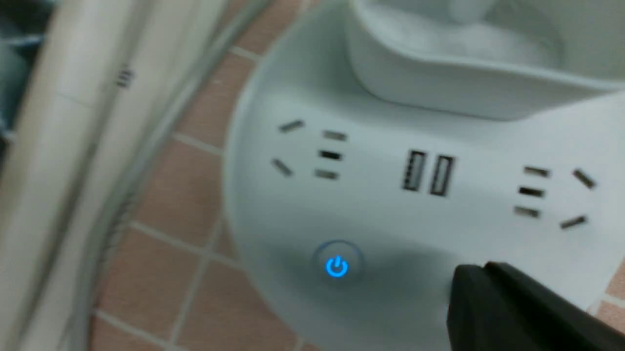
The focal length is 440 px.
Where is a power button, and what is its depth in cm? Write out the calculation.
Position in the image: (339, 260)
Edge pixels: (313, 261), (363, 261)
Span in the image = 363 - 313 = 50 px
Actual span ≈ 1.6 cm
Depth = focal length × actual span / span in the image = 440 × 1.6 / 50 = 14.1 cm
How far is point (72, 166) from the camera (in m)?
0.16
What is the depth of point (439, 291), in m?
0.14
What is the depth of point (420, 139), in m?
0.14
